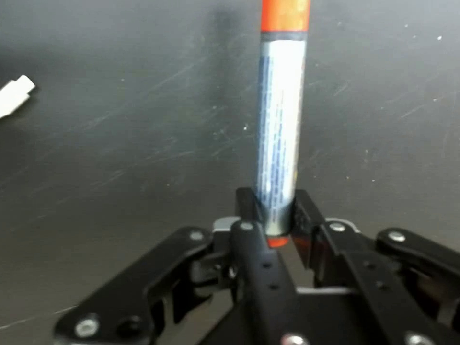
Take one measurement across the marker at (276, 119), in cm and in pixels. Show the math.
Actual size ≈ 1.8 cm
Edges: (258, 119), (300, 121)
Size in the image = sqrt((300 - 258)^2 + (121 - 119)^2) = 42 px
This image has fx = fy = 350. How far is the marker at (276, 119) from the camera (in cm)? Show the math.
Depth = focal length * actual size / size in the image = 350 * 1.8 / 42 = 15.0 cm
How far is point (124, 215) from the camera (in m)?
0.23
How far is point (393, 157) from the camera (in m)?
0.23
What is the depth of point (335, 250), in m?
0.11
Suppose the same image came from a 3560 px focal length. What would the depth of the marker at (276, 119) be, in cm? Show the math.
Depth = focal length * actual size / size in the image = 3560 * 1.8 / 42 = 152.6 cm
